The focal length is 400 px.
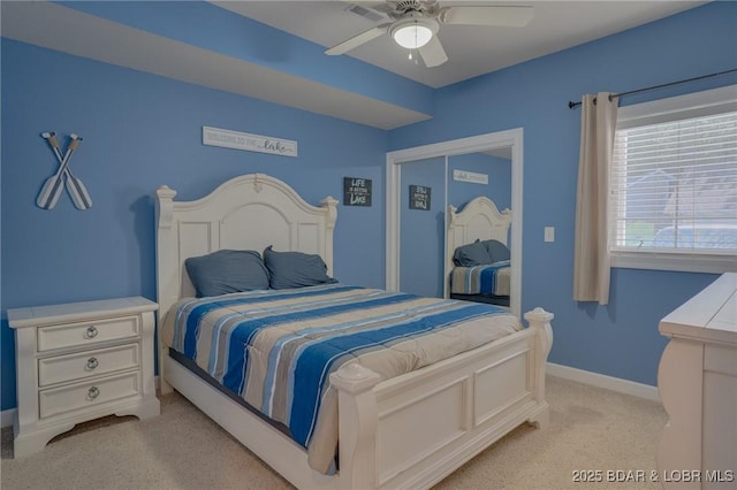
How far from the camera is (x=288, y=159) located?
3.68m

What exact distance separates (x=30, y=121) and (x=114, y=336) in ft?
4.63

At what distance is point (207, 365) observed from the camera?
7.16 feet

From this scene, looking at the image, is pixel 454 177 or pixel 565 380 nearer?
pixel 565 380

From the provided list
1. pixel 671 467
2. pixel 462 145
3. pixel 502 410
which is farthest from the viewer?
pixel 462 145

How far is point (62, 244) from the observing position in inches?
99.3

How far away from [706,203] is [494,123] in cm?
166

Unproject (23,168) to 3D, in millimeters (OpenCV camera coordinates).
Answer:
(-2083, -463, 2389)

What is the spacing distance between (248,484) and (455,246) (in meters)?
2.79

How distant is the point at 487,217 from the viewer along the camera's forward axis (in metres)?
3.70

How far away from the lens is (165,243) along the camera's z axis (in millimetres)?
2842

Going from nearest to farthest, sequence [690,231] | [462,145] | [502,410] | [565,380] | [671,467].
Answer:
[671,467], [502,410], [690,231], [565,380], [462,145]

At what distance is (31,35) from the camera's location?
7.55 feet

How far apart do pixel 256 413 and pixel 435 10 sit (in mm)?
2206

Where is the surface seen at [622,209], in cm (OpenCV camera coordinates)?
(184, -26, 287)

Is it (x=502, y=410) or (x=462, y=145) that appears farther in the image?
(x=462, y=145)

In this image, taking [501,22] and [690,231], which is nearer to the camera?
[501,22]

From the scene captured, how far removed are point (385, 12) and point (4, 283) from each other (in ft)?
8.83

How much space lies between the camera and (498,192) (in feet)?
11.7

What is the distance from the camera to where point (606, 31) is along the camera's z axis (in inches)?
112

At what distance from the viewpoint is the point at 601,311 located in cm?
297

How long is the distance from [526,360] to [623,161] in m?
1.68

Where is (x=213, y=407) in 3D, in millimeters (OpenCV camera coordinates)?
(-867, 913, 2215)
